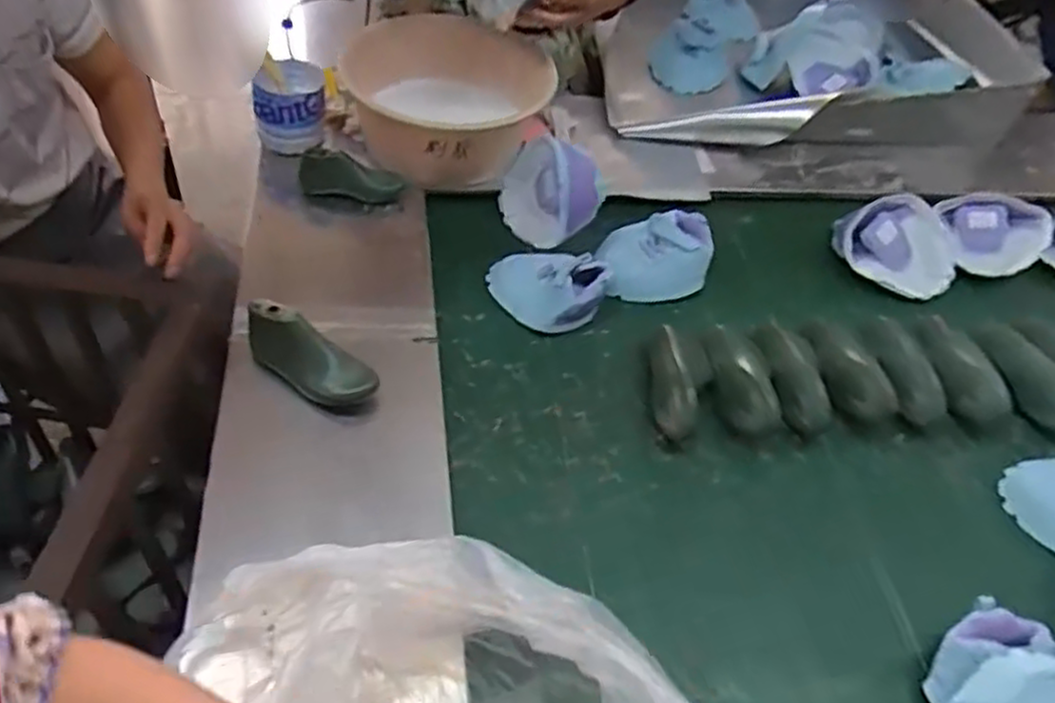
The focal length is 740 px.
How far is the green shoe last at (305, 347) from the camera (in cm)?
81.4
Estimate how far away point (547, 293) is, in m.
0.935
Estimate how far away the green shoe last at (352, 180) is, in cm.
106.2
